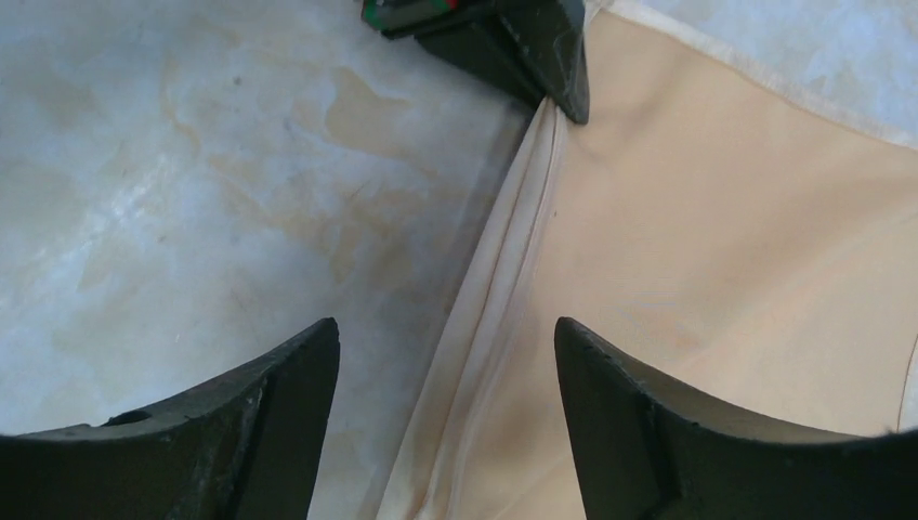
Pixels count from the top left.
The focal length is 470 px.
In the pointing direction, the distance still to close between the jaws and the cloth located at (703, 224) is 3 in.
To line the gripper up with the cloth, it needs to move 5 in to the right.
